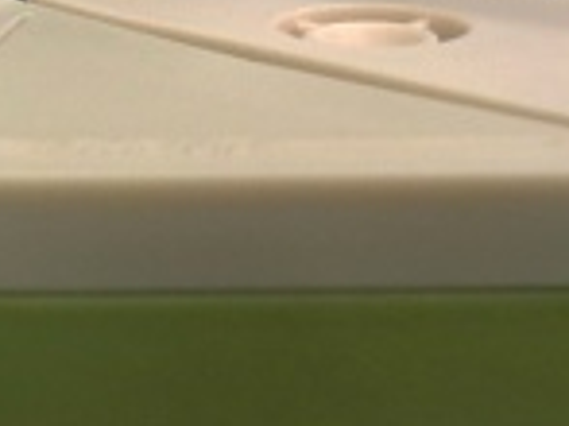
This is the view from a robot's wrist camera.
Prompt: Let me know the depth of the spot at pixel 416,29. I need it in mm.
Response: 69 mm

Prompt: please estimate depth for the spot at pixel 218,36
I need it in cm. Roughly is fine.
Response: 6 cm

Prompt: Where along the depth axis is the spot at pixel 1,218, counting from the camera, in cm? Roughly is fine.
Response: 4 cm

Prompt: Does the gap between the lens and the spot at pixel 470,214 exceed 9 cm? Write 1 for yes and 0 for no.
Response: 0

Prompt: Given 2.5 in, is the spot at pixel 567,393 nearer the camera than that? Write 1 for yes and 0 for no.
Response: 1

